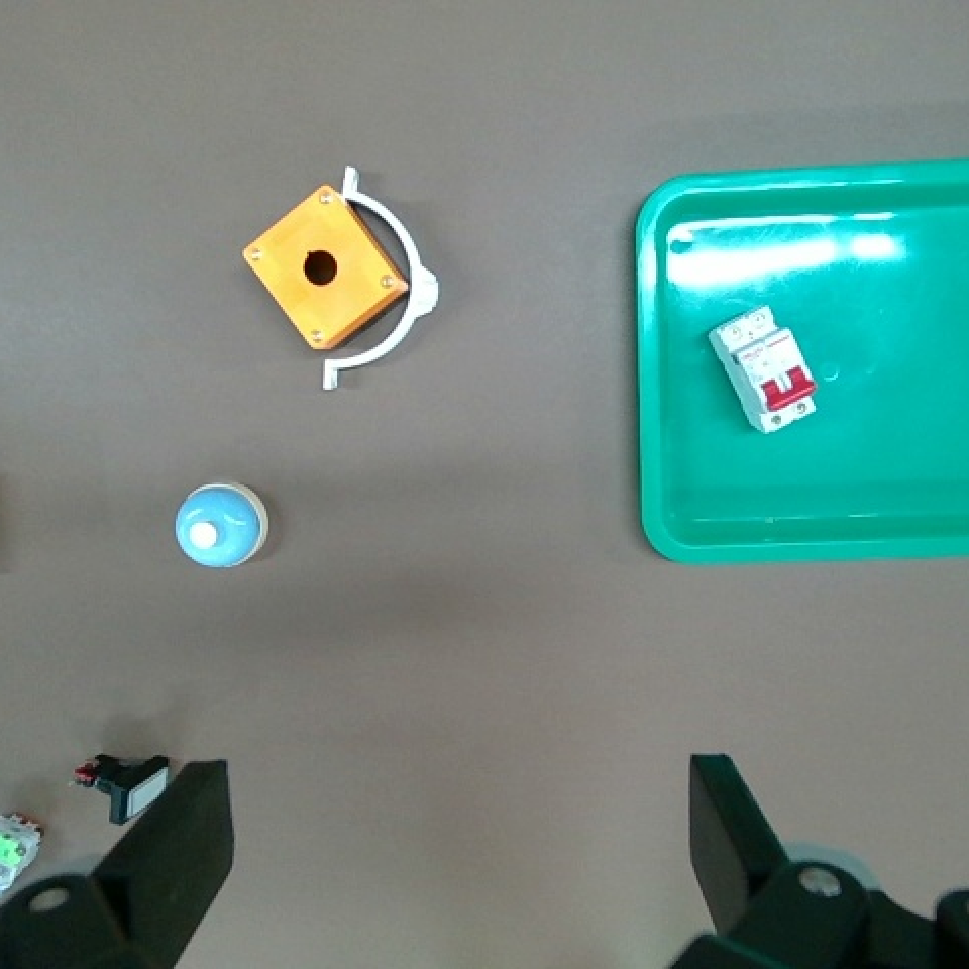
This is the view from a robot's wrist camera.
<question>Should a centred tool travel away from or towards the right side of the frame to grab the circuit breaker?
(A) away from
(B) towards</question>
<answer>B</answer>
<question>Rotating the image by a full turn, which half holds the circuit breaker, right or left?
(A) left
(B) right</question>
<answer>B</answer>
